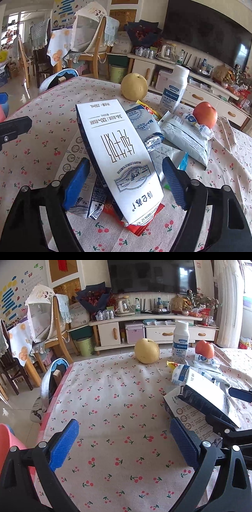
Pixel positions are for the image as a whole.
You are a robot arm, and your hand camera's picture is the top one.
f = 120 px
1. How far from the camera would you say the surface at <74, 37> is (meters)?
Its depth is about 0.917 meters.
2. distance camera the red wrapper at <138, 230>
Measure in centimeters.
Looks like 10.3 centimeters.
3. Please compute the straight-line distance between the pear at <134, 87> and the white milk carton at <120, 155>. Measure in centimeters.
Somewhere around 24.1 centimeters.
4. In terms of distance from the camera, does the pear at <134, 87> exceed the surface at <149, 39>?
no
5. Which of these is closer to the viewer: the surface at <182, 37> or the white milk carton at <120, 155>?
The nearer one is the white milk carton at <120, 155>.
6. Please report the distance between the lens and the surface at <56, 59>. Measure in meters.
Looks like 1.033 meters.
